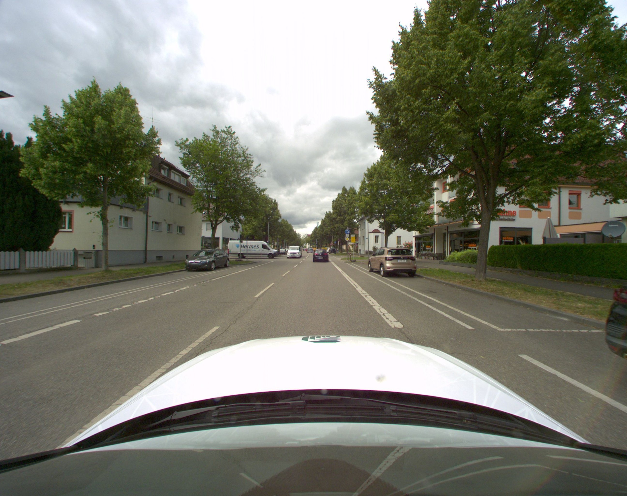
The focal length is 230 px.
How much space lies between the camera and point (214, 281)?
10.8m

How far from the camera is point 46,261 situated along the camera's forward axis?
12.2m

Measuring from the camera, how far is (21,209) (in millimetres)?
10763

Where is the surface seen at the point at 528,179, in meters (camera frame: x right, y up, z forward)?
(7.13, 2.24, 7.93)

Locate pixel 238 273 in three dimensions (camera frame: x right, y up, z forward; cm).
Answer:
(-475, -161, 1405)

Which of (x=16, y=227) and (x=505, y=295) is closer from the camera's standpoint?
(x=505, y=295)

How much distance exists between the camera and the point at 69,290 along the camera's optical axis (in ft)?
28.5

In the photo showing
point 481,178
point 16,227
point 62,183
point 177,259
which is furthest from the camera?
point 177,259

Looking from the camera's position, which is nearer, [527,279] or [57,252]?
[527,279]

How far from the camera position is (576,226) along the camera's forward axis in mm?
18501

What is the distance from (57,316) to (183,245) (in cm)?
2035

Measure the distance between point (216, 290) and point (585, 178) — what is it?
12.7m

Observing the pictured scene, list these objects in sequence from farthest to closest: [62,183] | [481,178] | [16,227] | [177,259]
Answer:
[177,259] > [16,227] > [62,183] > [481,178]

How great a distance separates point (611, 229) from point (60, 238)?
111 ft

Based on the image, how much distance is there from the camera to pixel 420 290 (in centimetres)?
821

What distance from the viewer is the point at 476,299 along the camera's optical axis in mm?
6849

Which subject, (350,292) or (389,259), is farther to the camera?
(389,259)

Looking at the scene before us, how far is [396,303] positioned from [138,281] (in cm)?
1156

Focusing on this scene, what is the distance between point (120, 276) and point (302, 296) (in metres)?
10.1

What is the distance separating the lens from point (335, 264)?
22134 mm

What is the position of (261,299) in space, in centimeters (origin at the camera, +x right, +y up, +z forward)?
(-166, -155, 695)

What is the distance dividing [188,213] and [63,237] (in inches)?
415

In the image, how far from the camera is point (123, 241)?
16.5m
